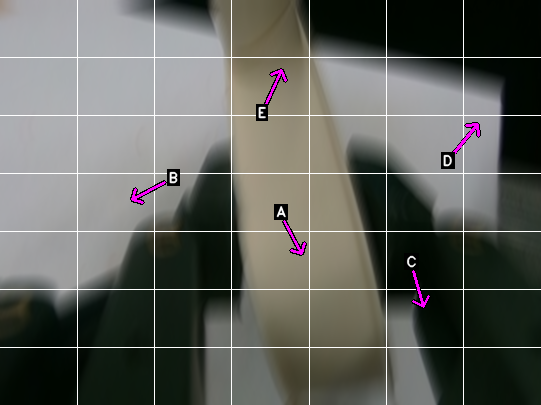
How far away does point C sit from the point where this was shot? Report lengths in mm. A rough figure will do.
79 mm

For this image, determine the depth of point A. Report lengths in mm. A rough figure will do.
77 mm

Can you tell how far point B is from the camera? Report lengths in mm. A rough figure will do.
216 mm

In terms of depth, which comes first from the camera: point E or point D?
point E

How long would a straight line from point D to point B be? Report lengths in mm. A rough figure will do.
263 mm

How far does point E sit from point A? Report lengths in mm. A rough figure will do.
50 mm

